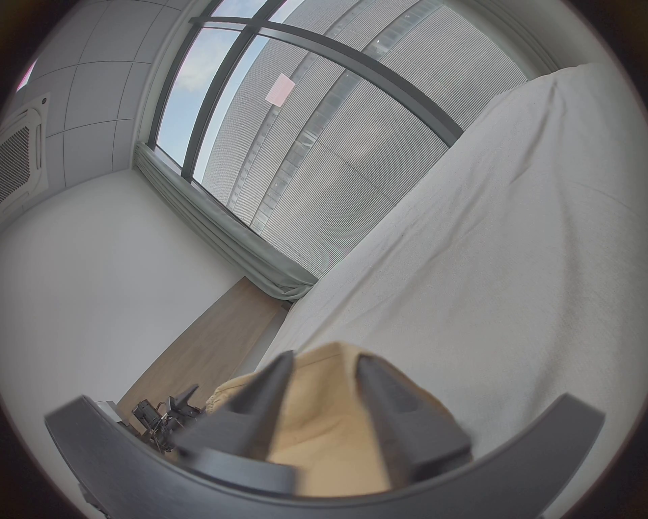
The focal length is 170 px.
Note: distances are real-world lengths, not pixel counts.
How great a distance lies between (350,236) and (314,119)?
2.611 feet

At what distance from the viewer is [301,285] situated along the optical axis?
1.34m

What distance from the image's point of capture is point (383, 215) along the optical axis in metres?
1.06

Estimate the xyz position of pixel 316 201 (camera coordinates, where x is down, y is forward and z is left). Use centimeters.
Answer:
(-38.9, 113.8, 4.4)

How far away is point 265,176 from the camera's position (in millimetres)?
1161

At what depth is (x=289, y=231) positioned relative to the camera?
128.8cm

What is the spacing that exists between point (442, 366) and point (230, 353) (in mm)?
1127

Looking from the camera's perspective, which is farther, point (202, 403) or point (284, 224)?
point (284, 224)

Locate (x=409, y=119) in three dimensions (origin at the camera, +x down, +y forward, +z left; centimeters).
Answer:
(-79.9, 76.6, -49.3)

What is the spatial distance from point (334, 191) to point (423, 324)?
1.01 meters

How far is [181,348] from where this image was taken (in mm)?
760

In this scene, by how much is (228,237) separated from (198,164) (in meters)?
0.80

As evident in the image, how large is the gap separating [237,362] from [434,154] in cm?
169.5

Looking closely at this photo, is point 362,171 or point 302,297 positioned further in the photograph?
point 302,297

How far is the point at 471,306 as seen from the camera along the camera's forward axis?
0.543ft

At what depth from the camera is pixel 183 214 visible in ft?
4.17

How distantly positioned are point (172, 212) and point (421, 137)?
83.36 inches

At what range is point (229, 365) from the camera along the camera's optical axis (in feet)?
2.83

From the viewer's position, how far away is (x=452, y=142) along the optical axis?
2.261 ft

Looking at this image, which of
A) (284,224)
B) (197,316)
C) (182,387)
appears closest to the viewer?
(182,387)

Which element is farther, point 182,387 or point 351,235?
point 351,235

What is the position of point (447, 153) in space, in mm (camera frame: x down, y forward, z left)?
(-497, 630, -581)

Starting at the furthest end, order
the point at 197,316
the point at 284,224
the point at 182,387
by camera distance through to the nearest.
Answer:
the point at 284,224 → the point at 197,316 → the point at 182,387
